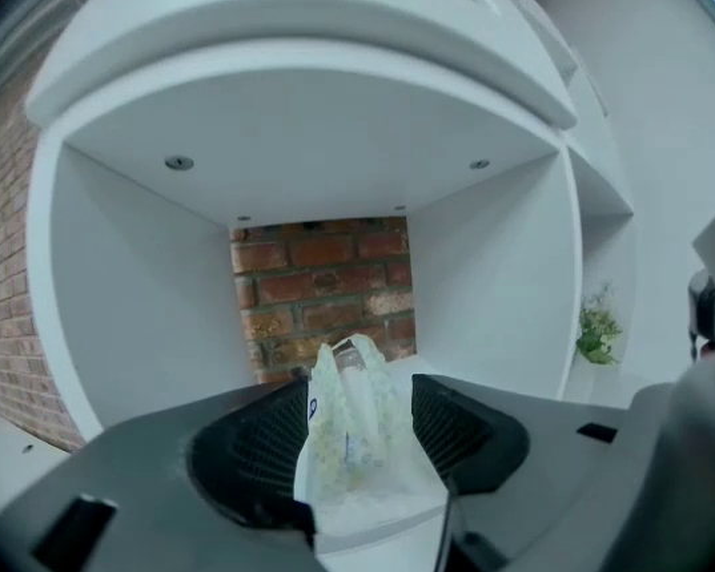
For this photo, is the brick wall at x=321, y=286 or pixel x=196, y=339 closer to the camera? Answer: Closer: pixel x=196, y=339
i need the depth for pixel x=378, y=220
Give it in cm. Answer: Approximately 38.8 cm.
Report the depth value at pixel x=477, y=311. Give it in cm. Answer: 19.0 cm from the camera.
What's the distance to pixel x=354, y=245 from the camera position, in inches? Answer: The camera is 14.9 in from pixel x=354, y=245.
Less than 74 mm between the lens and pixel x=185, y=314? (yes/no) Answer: no
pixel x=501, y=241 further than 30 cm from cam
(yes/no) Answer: no
